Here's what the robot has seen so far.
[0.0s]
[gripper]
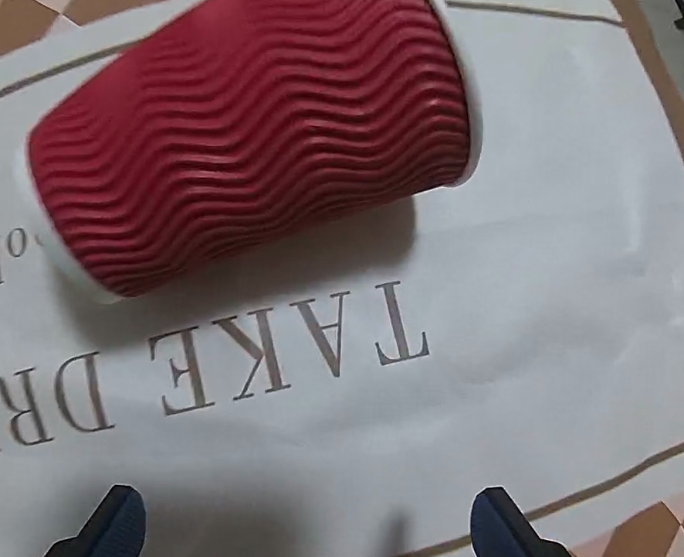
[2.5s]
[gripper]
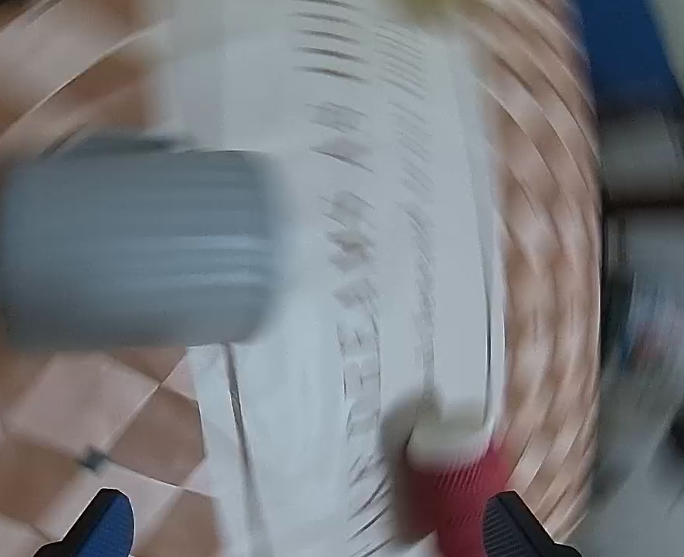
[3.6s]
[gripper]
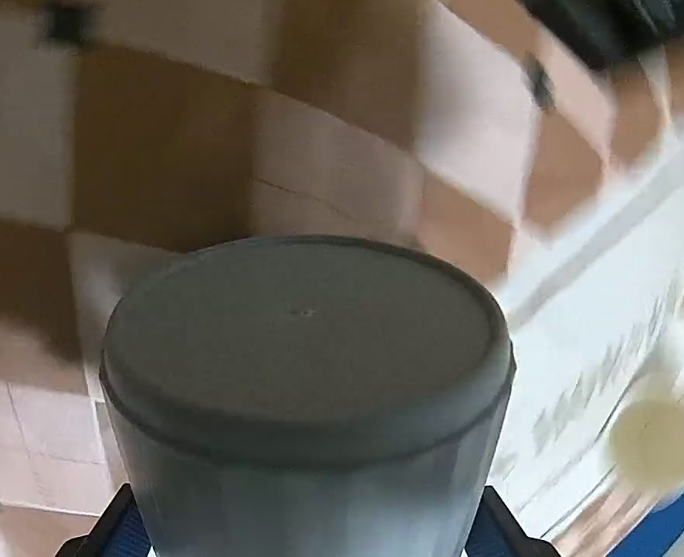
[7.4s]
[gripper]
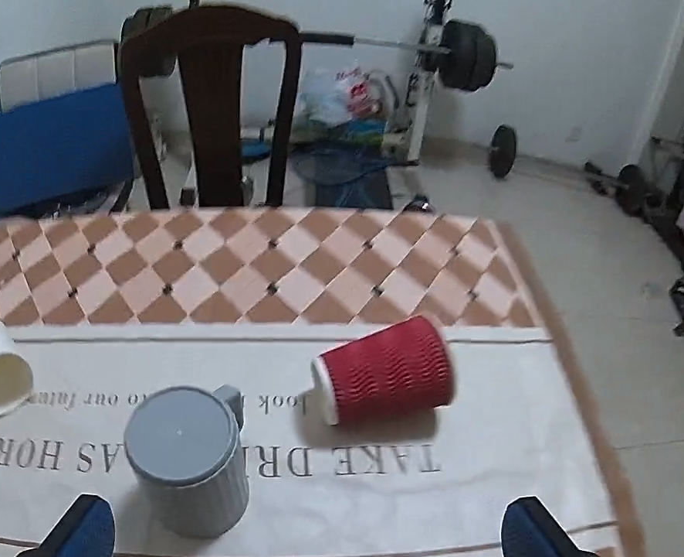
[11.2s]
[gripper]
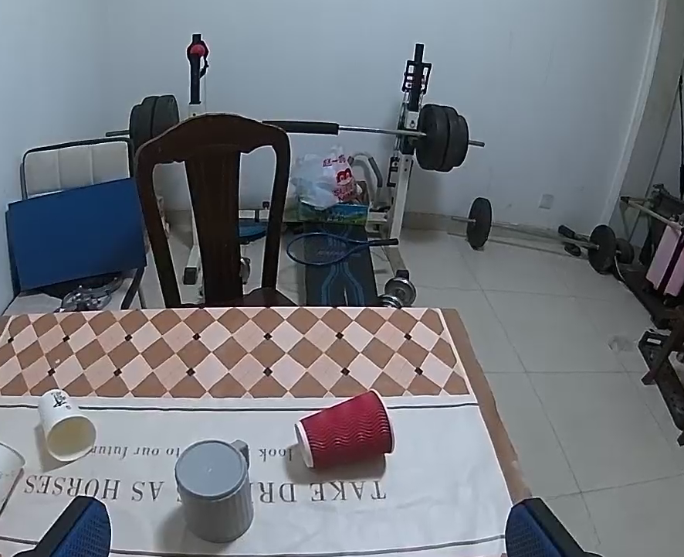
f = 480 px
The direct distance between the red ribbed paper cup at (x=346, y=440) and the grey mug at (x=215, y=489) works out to 0.18 meters.
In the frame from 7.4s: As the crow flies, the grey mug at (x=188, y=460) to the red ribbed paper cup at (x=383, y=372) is 0.18 meters.
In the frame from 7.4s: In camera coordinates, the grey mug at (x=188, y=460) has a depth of 0.27 meters.
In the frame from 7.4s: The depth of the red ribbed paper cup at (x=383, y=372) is 0.38 meters.
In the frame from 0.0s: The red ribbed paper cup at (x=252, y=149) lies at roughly 0.10 meters from the camera.
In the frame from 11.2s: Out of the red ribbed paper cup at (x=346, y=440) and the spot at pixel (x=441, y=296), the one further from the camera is the spot at pixel (x=441, y=296).
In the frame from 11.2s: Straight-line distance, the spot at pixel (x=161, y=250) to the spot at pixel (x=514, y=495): 1.08 meters.
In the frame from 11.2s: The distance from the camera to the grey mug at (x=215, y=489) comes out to 0.43 meters.
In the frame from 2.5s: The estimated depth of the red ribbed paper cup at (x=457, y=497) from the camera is 0.29 meters.
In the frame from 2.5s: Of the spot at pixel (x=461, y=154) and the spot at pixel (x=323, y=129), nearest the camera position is the spot at pixel (x=323, y=129).
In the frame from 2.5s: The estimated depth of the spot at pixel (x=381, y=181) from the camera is 0.29 meters.
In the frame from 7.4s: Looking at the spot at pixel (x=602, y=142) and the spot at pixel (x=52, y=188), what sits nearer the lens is the spot at pixel (x=52, y=188).
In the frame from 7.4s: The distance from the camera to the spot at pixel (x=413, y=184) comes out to 2.21 meters.
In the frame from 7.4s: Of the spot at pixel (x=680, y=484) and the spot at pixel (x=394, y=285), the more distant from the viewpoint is the spot at pixel (x=680, y=484).
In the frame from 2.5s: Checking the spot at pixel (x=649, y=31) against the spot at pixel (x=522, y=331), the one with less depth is the spot at pixel (x=522, y=331).
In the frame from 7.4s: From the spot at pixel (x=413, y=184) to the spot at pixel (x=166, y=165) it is 1.20 meters.
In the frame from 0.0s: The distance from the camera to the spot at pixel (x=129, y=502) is 0.10 meters.
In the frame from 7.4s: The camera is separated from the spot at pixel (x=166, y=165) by 2.23 meters.
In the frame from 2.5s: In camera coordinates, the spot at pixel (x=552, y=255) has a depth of 0.40 meters.
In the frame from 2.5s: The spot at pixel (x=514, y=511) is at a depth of 0.09 meters.
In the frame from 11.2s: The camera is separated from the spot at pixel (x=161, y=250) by 1.26 meters.
